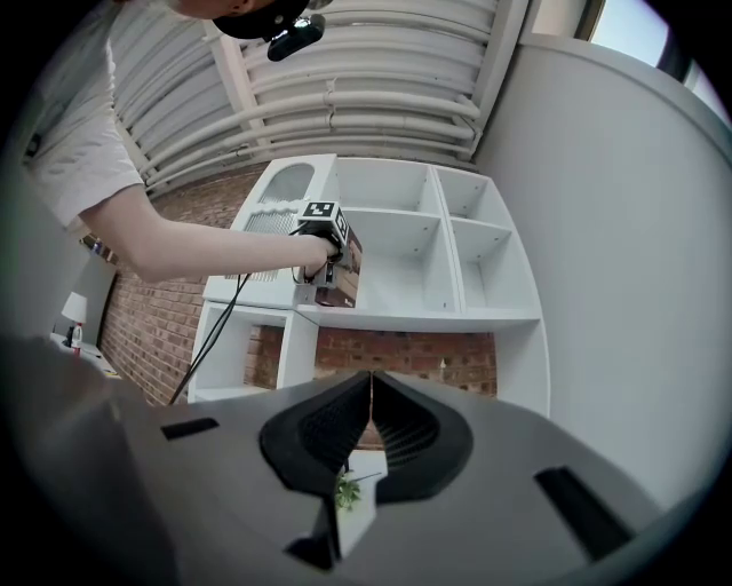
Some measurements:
How far off is the point at (341, 323) from whoever took this picture, in millimetres? Number only.
Answer: 517
How far off is the point at (230, 286) from whoever took this picture, in millimetres? Number only.
Answer: 384
How far off is the book at (343, 275) from whoever took this picture, in millimetres? Number only.
Answer: 439
How far off is the point at (482, 199) from whoever took this picture, in millimetres? Number only.
Answer: 656
How far off is the point at (241, 301) from whoever took this picture, in millimetres? Number only.
Answer: 373
How far off is the point at (453, 335) from whoever took this picture, in millimetres? Number only.
Answer: 661
